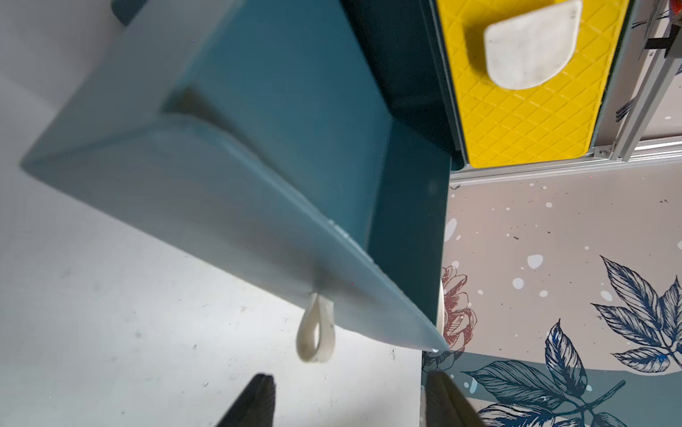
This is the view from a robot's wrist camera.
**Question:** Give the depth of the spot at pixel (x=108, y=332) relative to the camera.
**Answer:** The camera is 6.0 in from the spot at pixel (x=108, y=332).

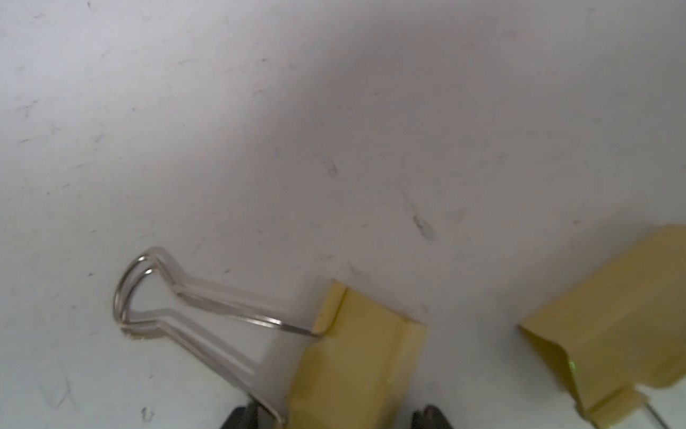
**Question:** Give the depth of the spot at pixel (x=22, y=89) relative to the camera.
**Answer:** The camera is 4.0 in from the spot at pixel (x=22, y=89).

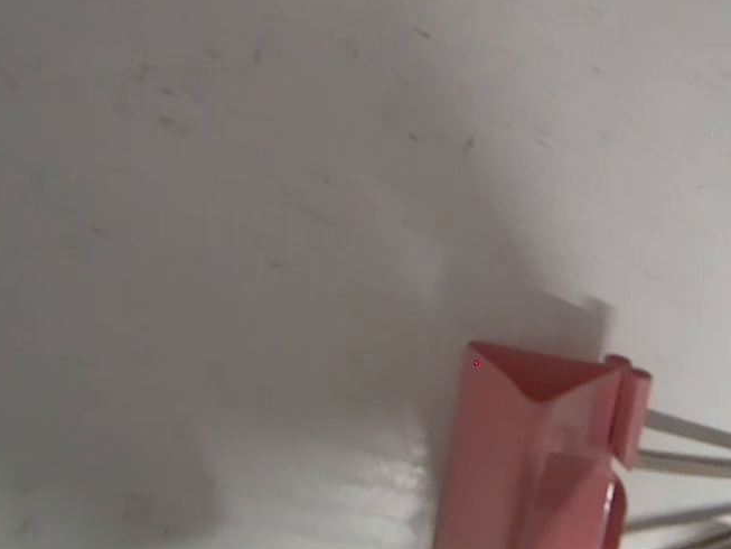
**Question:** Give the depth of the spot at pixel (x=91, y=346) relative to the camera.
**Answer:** The camera is 4.1 in from the spot at pixel (x=91, y=346).

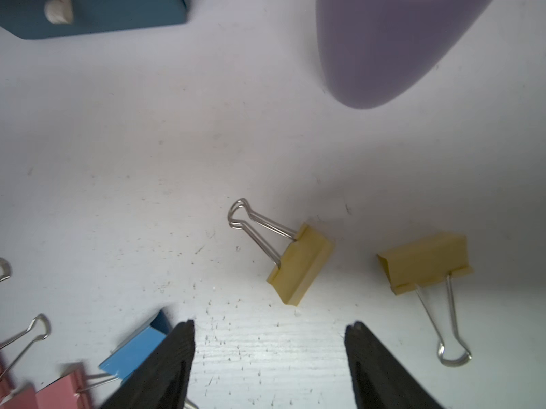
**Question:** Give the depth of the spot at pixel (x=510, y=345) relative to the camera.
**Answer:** The camera is 6.1 in from the spot at pixel (x=510, y=345).

